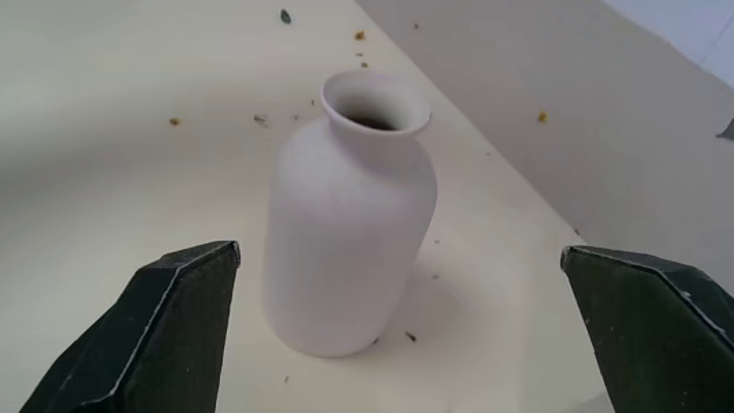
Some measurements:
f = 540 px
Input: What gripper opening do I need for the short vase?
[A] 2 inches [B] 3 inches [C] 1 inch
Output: B
